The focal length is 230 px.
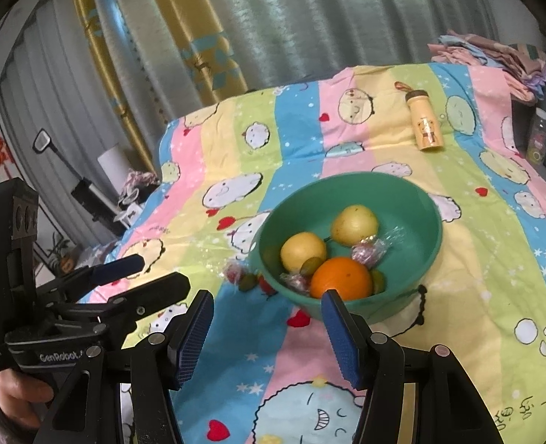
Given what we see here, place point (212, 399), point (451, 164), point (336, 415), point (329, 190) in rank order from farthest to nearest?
point (451, 164), point (329, 190), point (212, 399), point (336, 415)

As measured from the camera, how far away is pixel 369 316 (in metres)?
0.18

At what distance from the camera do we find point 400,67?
434 mm

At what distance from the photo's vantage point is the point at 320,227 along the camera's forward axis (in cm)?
33.0

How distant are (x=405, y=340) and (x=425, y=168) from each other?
1.134 feet

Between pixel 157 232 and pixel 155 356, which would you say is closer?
pixel 155 356

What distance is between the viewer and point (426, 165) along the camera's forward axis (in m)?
0.38

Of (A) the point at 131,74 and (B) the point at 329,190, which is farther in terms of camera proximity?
(A) the point at 131,74

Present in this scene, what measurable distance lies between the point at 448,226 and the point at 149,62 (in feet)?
4.25

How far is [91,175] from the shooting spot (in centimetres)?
125.5

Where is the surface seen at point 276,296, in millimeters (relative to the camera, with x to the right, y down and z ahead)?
(5, 94, 280)

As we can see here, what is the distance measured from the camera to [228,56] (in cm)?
83.9

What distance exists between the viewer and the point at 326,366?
184mm

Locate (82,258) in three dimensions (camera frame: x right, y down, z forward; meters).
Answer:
(-1.929, 0.342, 1.699)

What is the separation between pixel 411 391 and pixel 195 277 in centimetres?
34.3

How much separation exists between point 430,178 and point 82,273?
0.51 metres

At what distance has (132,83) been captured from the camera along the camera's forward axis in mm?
840

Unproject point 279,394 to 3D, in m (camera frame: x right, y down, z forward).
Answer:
(0.007, 0.163, 0.173)

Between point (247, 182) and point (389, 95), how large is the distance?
0.43 m

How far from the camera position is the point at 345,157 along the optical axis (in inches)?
20.25

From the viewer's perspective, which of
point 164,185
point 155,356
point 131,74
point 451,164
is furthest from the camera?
point 131,74

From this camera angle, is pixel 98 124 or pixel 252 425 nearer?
pixel 252 425

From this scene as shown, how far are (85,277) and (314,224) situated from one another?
293 millimetres
